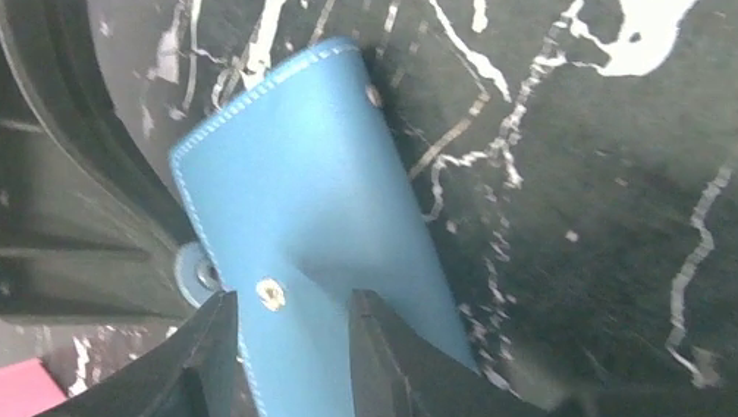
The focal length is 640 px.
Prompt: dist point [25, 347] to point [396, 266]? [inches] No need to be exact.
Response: 12 inches

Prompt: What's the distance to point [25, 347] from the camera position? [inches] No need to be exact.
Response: 15 inches

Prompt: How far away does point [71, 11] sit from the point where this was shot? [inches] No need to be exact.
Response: 8 inches

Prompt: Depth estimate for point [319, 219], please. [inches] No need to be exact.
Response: 6 inches

